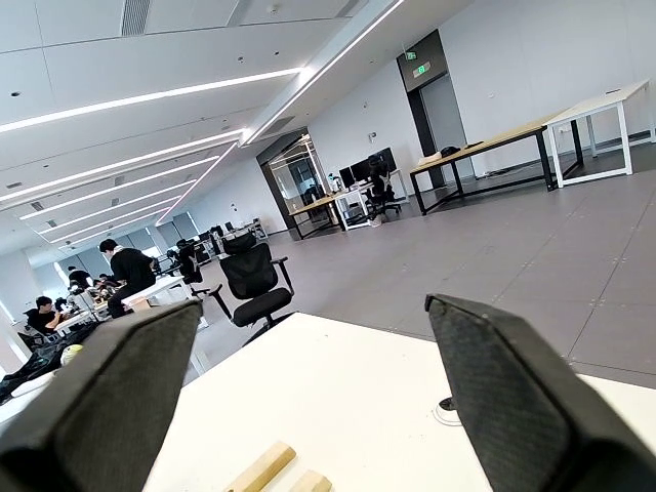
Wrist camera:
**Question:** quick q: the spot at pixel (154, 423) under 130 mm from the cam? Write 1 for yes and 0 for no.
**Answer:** 1

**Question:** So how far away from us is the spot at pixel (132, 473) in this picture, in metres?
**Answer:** 0.07 m

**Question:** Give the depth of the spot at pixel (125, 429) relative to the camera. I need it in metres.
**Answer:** 0.06 m

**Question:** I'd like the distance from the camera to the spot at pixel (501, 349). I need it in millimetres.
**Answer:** 65 mm

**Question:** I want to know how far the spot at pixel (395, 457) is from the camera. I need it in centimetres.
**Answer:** 41 cm

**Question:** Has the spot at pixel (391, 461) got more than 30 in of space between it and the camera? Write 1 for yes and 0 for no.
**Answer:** 0

